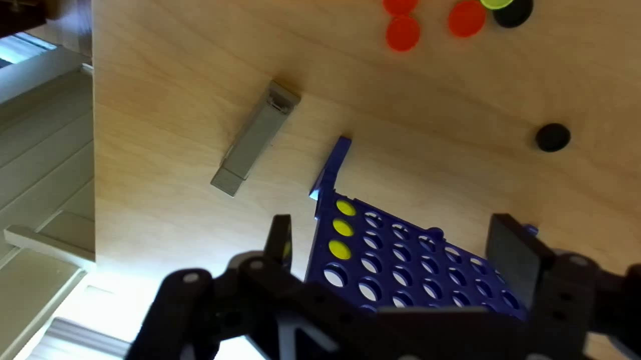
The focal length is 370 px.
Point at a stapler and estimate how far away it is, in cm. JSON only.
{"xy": [255, 137], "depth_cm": 39.4}
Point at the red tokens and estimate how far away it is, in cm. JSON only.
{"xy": [403, 34], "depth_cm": 34.9}
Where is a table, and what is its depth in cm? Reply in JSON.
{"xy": [436, 114], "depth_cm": 39.5}
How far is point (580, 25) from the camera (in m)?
0.326
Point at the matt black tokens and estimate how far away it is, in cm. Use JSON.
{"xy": [552, 137], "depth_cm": 38.5}
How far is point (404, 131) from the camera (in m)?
0.413
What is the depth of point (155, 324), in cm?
8.9
